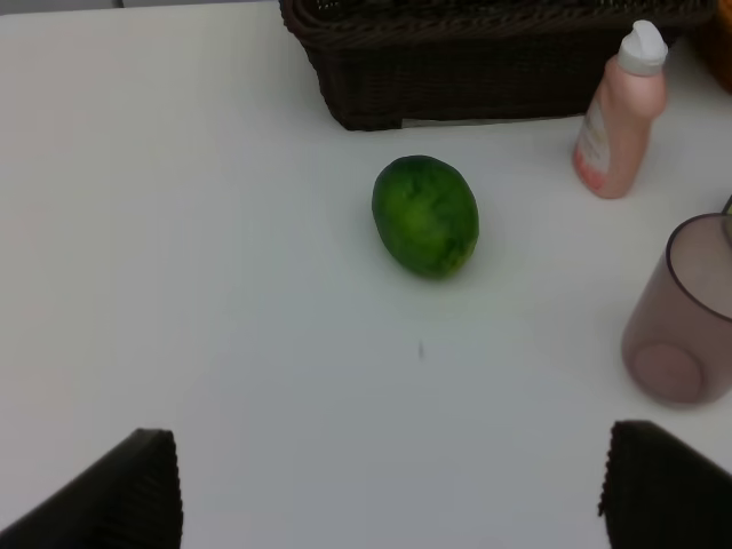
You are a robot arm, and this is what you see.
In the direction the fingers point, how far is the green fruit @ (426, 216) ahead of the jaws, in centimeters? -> 29.9 cm.
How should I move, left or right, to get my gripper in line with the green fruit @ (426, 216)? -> Right.
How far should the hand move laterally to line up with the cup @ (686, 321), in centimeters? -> 14.9 cm to the right.
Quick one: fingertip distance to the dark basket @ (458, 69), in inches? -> 15.9 in.
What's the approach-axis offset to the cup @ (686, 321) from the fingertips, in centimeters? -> 19.8 cm.
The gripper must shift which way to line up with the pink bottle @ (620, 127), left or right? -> Right.
